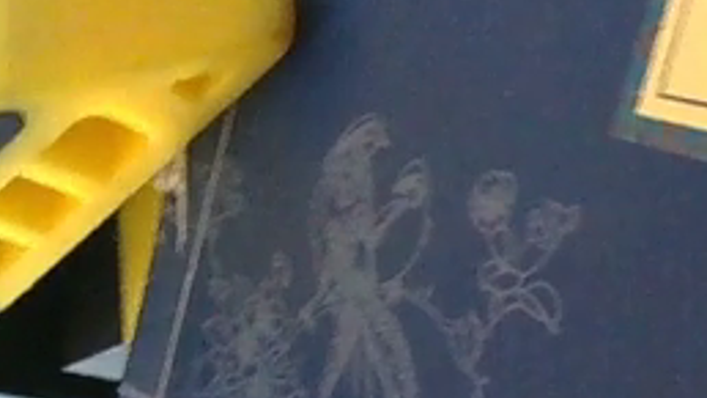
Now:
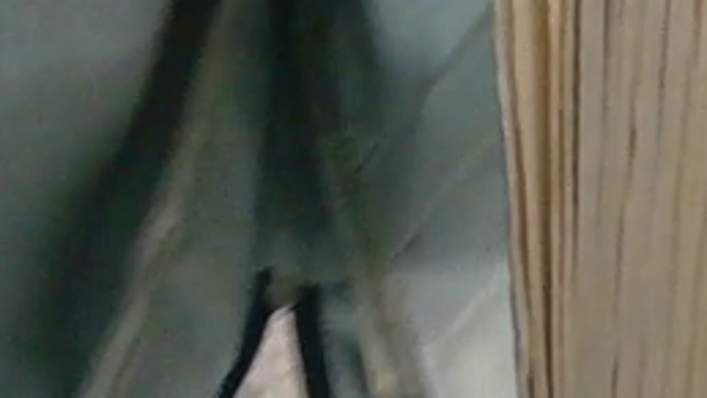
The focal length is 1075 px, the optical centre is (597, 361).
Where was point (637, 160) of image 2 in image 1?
moved
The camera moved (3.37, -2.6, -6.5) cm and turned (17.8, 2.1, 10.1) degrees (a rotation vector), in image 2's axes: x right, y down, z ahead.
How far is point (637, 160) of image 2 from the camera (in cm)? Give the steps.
Match in image 1: it moved, so can't triangulate
Estimated depth ≈ 5.5 cm
